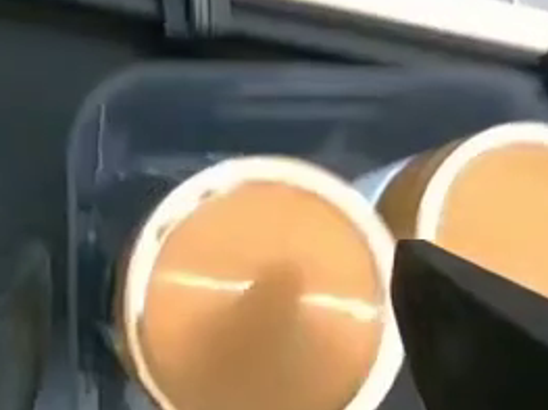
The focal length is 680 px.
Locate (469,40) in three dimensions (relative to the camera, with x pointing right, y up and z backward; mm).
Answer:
(78, 67, -284)

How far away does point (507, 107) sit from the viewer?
28.7 cm

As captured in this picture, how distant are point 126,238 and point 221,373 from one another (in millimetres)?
118

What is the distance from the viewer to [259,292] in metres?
0.138

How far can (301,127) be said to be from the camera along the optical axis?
0.266 m

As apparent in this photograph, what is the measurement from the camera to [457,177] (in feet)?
0.600

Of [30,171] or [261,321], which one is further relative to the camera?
[30,171]

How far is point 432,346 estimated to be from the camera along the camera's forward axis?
10.0 cm

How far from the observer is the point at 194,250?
134 mm

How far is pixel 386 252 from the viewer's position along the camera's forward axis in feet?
0.476

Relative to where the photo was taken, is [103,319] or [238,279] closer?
[238,279]

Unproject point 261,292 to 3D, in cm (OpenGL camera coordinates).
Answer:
(-0.3, -1.7, -13.8)

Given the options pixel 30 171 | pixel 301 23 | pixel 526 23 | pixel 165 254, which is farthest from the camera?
pixel 526 23

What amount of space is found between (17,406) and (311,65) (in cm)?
20.5

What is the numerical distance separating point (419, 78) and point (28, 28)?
154mm

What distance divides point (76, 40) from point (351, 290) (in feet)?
0.522

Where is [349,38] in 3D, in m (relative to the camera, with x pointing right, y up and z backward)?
(0.028, 0.065, -0.267)

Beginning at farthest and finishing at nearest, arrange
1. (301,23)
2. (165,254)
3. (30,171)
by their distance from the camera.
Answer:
(301,23) → (30,171) → (165,254)

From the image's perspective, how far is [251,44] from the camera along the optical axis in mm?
255

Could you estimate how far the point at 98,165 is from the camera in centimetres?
24.3

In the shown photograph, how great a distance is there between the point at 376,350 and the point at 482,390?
54 millimetres

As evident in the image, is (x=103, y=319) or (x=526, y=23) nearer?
(x=103, y=319)
